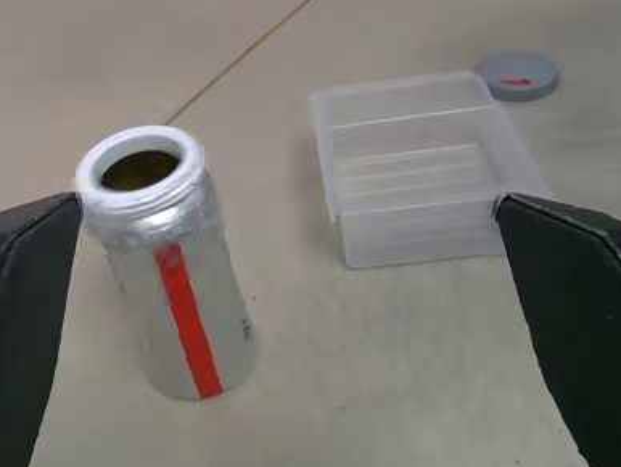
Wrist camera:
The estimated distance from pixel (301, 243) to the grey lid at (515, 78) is 7 in.
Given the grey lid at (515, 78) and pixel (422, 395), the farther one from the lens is the grey lid at (515, 78).
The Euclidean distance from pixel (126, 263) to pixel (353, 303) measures 4 in.
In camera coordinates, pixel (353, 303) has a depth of 12 in.
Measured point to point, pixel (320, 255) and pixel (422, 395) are 3 in apart.
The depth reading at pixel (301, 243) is 13 in.
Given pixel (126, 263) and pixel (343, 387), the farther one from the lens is pixel (343, 387).
